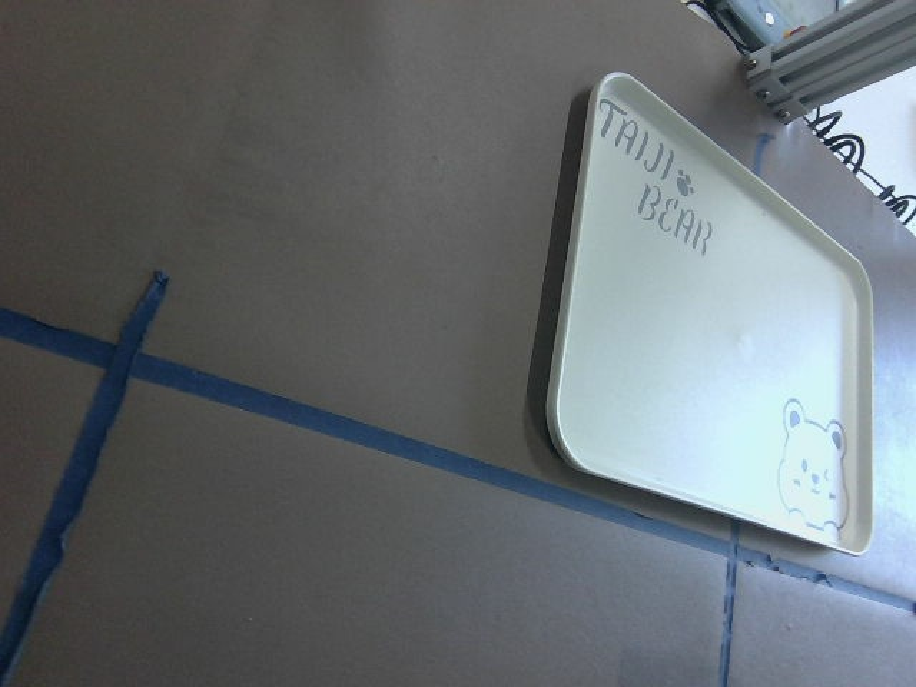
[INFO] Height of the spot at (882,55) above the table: 9 cm.
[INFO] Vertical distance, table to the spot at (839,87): 5 cm.
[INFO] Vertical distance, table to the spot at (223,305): 0 cm.
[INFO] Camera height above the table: 27 cm.
